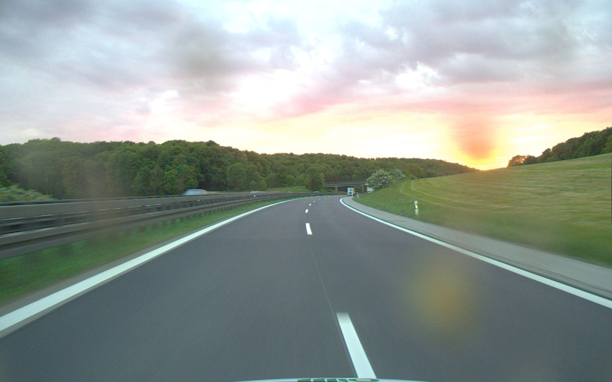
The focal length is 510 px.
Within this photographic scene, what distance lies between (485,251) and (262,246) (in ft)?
19.4

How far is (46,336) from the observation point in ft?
17.3

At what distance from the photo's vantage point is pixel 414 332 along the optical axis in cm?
567

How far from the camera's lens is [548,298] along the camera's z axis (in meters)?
7.55

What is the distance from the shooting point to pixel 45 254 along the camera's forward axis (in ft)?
33.8

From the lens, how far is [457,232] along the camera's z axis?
19237mm

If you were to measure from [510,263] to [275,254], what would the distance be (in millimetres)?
5314

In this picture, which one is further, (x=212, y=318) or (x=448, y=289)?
(x=448, y=289)

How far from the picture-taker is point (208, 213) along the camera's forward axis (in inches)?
1100

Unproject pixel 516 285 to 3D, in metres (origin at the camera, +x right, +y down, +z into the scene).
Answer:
(3.41, 1.54, 8.54)

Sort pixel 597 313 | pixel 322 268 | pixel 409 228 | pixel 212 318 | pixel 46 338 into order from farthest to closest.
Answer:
pixel 409 228 → pixel 322 268 → pixel 597 313 → pixel 212 318 → pixel 46 338

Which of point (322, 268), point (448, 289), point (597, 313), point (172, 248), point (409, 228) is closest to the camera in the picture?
point (597, 313)

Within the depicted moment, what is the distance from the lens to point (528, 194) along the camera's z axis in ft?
149

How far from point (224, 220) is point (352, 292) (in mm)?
17628

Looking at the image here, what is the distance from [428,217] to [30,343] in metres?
24.0

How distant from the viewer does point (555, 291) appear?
809 cm

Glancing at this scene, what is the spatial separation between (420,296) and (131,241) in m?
8.50

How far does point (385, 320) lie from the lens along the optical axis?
624 cm

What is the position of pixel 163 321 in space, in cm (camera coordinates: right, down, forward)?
(-173, 148, 600)

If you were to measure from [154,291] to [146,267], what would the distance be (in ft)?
7.75

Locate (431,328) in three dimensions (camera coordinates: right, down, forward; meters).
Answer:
(1.34, 1.49, 5.72)

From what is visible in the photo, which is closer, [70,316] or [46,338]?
[46,338]

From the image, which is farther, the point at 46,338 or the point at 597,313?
the point at 597,313
